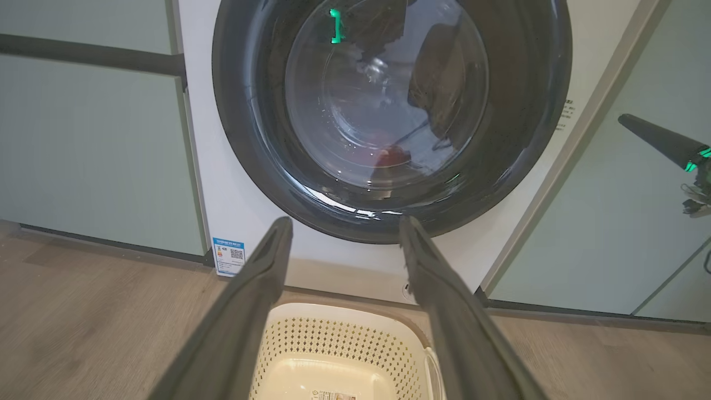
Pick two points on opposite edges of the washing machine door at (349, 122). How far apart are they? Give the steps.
Physical size ≈ 48.5 cm
Endpoints: (221, 122), (556, 122)
Apparent size = 556 - 221 = 335 px
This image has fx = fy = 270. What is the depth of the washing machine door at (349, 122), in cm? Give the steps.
Distance from the camera = focal length · physical size / apparent size = 270 · 48.5 / 335 = 39.1 cm
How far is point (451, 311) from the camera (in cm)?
6.6
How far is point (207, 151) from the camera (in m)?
0.476
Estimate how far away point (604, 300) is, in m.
0.633
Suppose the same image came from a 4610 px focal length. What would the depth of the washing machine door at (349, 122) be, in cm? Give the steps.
Distance from the camera = focal length · physical size / apparent size = 4610 · 48.5 / 335 = 667.4 cm
